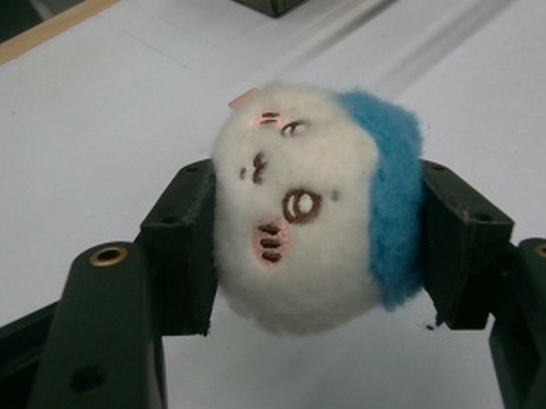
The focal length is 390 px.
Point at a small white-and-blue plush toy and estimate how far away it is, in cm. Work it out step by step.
Pixel: (313, 215)
Edges: (317, 88), (317, 331)
Size in pixels = 331 − 88 = 243 px
Actual size ≈ 6.3 cm
Depth = focal length × actual size ÷ size in pixels = 390 × 6.3 ÷ 243 = 10.1 cm
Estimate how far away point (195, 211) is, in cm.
8.4
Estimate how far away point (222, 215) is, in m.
0.10
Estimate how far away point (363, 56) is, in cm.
24.7
